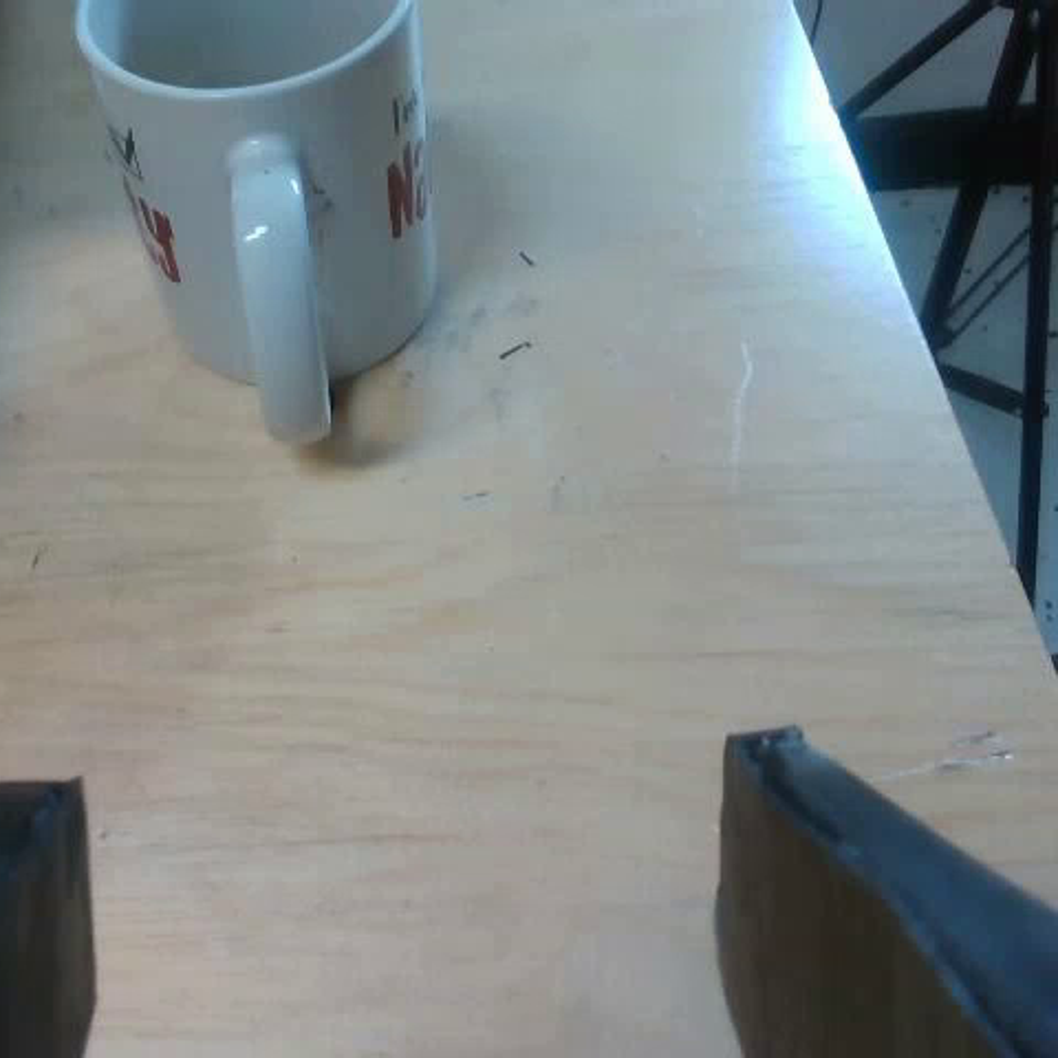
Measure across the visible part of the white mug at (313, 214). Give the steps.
Actual size ≈ 7.4 cm
Endpoints: (139, 224), (428, 208)
Apparent size = √((428 - 139)² + (224 - 208)²) = 289 px
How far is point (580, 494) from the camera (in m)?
0.34
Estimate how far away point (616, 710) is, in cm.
30.2
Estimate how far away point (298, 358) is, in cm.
30.7
